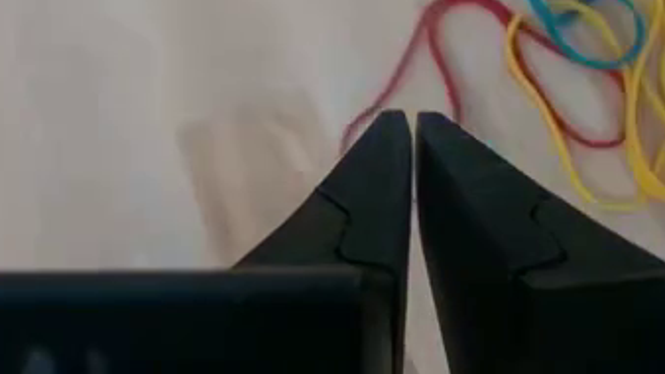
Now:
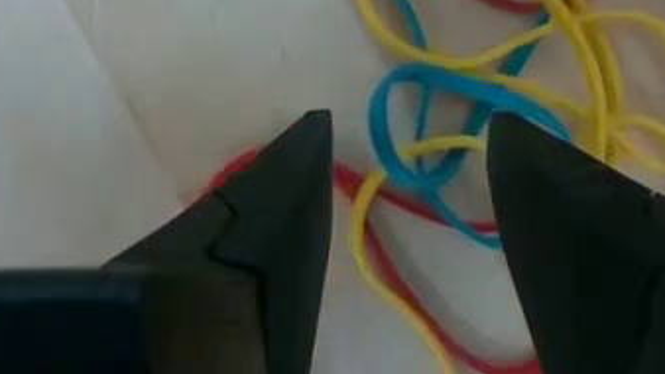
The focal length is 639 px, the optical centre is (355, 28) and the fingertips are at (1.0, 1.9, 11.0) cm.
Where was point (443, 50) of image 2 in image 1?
out of view
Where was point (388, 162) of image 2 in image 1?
[530, 3]
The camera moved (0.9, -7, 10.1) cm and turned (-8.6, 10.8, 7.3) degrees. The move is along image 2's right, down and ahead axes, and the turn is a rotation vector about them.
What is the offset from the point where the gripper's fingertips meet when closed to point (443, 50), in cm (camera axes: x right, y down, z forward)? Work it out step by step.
Match in image 1: out of view, so can't triangulate
Depth by eye ≈ 13.0 cm
Right of the camera = (x - centre x) * depth / focal length = (443 - 355) * 13.0 / 639 = 1.8 cm
Down from the camera = (y - centre y) * depth / focal length = (50 - 28) * 13.0 / 639 = 0.4 cm
Offset = (right, down, depth) - fingertips = (1.8, 0.4, 13.0) - (1.0, 1.9, 11.0) = (0.8, -1.5, 2.0) cm
Between the fingers? no
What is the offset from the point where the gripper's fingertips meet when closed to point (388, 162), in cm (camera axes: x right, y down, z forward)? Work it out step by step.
Match in image 1: (530, 3)
Lens distortion: small
With the camera's turn undone = (530, 3) rotated by (8.6, -10.8, -7.3) degrees = (397, -106)
Disparity in y = -106 - 162 = -268 px
Pixels from centre = -106 - 28 = -134 px
Depth = (focal length * move down - pixels from centre * move ahead) / disparity = (639 * (-7) - (-134) * 10.1) / (-268) = (-4473 - (-1353.4)) / (-268) = -3119.6 / (-268) = 11.6 cm
Right of the camera = (x - centre x) * depth / focal length = (388 - 355) * 11.6 / 639 = 0.6 cm
Down from the camera = (y - centre y) * depth / focal length = (162 - 28) * 11.6 / 639 = 2.4 cm
Offset = (right, down, depth) - fingertips = (0.6, 2.4, 11.6) - (1.0, 1.9, 11.0) = (-0.4, 0.5, 0.6) cm
Between the fingers? yes
